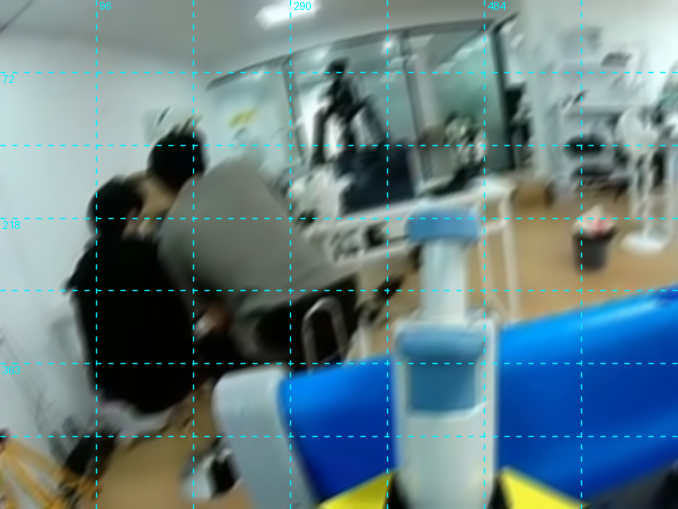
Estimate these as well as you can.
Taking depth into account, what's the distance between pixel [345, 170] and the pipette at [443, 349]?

181.5cm

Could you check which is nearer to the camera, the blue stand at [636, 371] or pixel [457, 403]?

pixel [457, 403]

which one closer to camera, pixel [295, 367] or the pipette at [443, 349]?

the pipette at [443, 349]

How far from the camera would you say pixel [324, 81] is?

536.9cm

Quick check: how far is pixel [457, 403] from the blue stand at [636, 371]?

7.7cm

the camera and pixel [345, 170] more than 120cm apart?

yes

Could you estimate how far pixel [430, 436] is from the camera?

8.1cm

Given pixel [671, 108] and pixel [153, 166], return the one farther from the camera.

pixel [671, 108]

